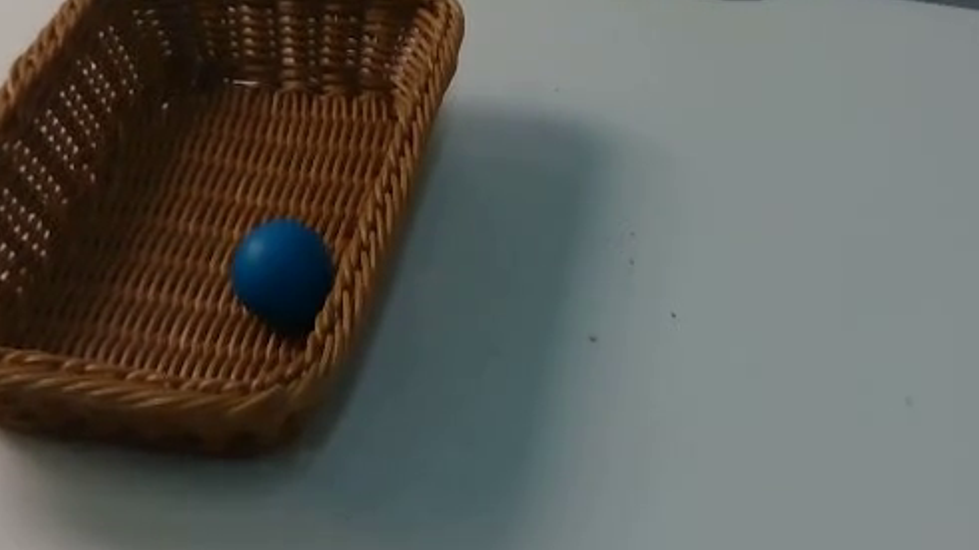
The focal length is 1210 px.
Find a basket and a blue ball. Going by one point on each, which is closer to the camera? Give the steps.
Basket: at (202, 96), depth: about 65.3 cm
Blue ball: at (282, 266), depth: about 51.3 cm
Comparison: 51.3 < 65.3
Closer: blue ball
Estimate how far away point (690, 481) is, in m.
0.496
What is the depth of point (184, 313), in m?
0.545
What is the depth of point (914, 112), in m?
0.663
